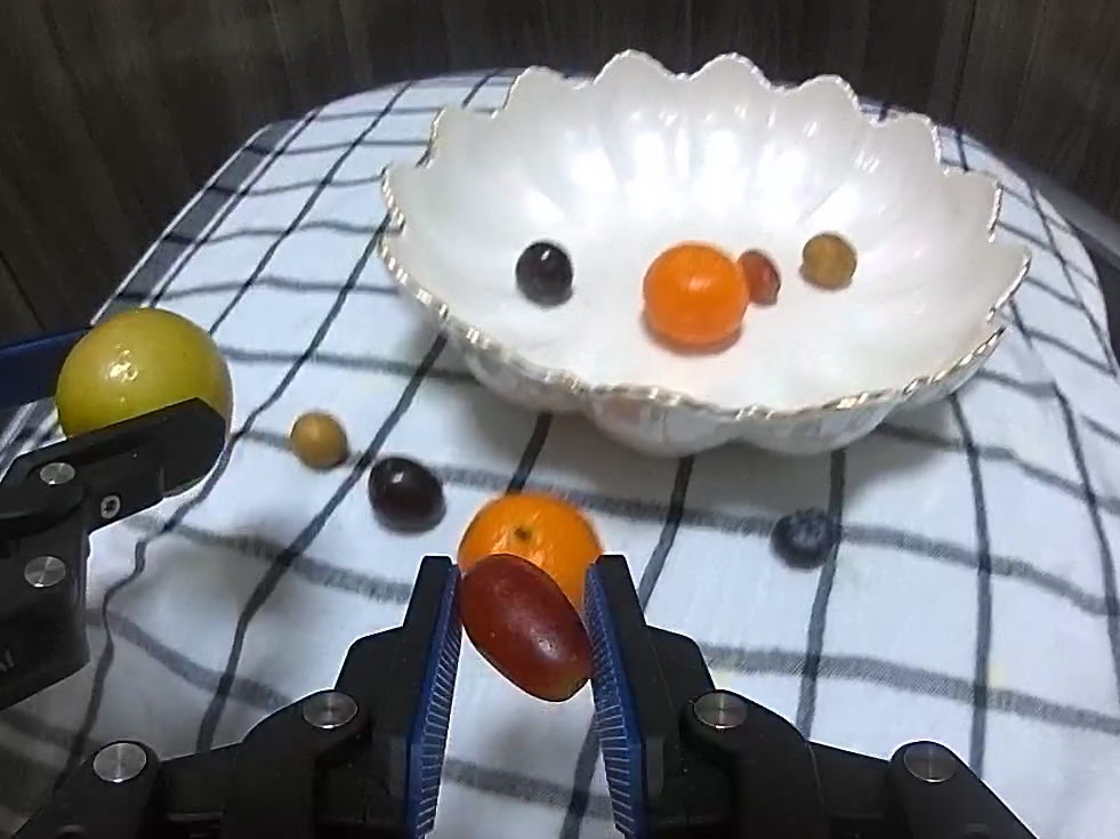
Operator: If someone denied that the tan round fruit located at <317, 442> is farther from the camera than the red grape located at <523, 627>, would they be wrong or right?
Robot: wrong
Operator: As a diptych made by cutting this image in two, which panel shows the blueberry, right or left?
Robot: right
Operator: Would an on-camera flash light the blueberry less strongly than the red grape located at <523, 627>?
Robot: yes
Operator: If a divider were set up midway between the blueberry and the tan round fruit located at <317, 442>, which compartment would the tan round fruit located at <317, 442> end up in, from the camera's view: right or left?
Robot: left
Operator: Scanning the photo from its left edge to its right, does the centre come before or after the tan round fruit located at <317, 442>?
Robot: after
